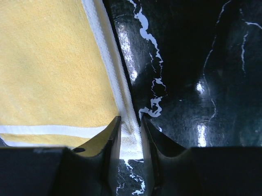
**How far away is the yellow towel seen at [49, 69] from the hand's fingertips?
A. 3.4 inches
B. 7.7 inches
C. 2.3 inches
D. 5.1 inches**
A.

